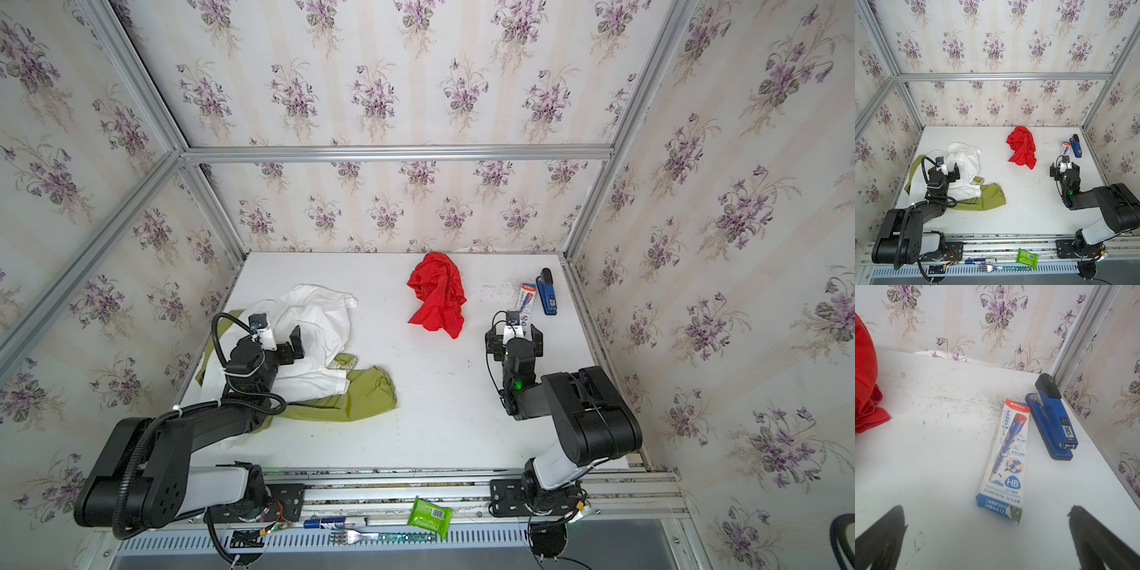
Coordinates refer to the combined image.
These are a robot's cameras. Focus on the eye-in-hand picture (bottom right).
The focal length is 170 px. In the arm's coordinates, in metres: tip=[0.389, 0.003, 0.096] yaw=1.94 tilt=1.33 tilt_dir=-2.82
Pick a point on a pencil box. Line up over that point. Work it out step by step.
Pencil box: pixel (1004, 461)
Where the gripper would land: (964, 557)
Gap right in the image ≈ 0.042 m
Gap up in the image ≈ 0.093 m
Image right, in the arm's axes = (cos(yaw), sin(yaw)) = (cos(1.94), sin(1.94)) = (-0.361, 0.933)
Image up, in the arm's axes = (-sin(yaw), cos(yaw)) = (-0.933, -0.361)
Move = gap right × image right + gap up × image up = 0.042 × (-0.361, 0.933) + 0.093 × (-0.933, -0.361) = (-0.102, 0.006) m
New position = tip + move = (0.389, 0.003) + (-0.102, 0.006) = (0.287, 0.009) m
Distance to move = √((-0.102)² + 0.006²) = 0.102 m
Lined up before the move (within 0.02 m)? 0.102 ≥ 0.02, so no
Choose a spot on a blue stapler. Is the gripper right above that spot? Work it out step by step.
Blue stapler: pixel (1052, 417)
Where the gripper would land: (964, 557)
Gap right in the image ≈ 0.123 m
Gap up in the image ≈ 0.168 m
Image right, in the arm's axes = (cos(yaw), sin(yaw)) = (cos(1.94), sin(1.94)) = (-0.361, 0.933)
Image up, in the arm's axes = (-sin(yaw), cos(yaw)) = (-0.933, -0.361)
Move = gap right × image right + gap up × image up = 0.123 × (-0.361, 0.933) + 0.168 × (-0.933, -0.361) = (-0.201, 0.054) m
New position = tip + move = (0.389, 0.003) + (-0.201, 0.054) = (0.188, 0.057) m
Distance to move = √((-0.201)² + 0.054²) = 0.208 m
Lined up (within 0.02 m)? 0.208 ≥ 0.02, so no
